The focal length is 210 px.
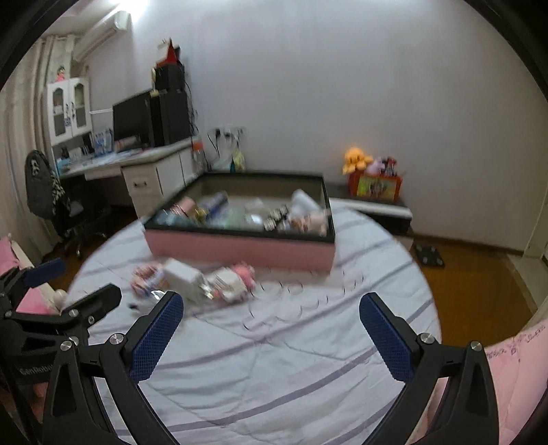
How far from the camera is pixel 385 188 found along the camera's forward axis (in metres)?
1.128

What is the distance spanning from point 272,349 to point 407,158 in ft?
4.945

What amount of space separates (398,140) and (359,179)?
0.446 meters

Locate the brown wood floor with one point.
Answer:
[479, 283]

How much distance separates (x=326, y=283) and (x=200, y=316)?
15.3 centimetres

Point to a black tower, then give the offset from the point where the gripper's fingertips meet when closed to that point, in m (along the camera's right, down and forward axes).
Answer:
[171,116], offset (-0.620, -0.785, 0.955)

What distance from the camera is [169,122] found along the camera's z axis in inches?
42.62

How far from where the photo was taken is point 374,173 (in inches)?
43.57

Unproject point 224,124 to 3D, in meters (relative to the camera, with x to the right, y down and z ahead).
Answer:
(-0.311, -0.768, 1.311)

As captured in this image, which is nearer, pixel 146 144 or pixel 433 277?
pixel 433 277

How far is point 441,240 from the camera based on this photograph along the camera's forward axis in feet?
4.584

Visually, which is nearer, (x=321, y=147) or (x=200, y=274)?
(x=200, y=274)

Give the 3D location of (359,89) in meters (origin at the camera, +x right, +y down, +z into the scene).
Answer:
(0.567, -0.910, 1.006)

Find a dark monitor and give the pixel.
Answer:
(132, 120)

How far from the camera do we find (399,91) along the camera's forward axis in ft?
3.060

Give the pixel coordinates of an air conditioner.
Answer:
(102,32)

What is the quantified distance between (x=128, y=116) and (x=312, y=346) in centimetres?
187.8

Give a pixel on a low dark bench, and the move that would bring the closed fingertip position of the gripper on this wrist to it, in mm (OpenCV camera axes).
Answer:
(376,209), offset (599, -177, 940)

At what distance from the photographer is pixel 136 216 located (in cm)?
187.0

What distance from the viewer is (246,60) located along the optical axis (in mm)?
1026

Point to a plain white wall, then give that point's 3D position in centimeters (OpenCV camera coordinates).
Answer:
(343,85), at (45.9, -92.9, 102.0)

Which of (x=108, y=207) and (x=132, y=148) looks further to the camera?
(x=108, y=207)

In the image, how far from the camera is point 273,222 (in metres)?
0.296
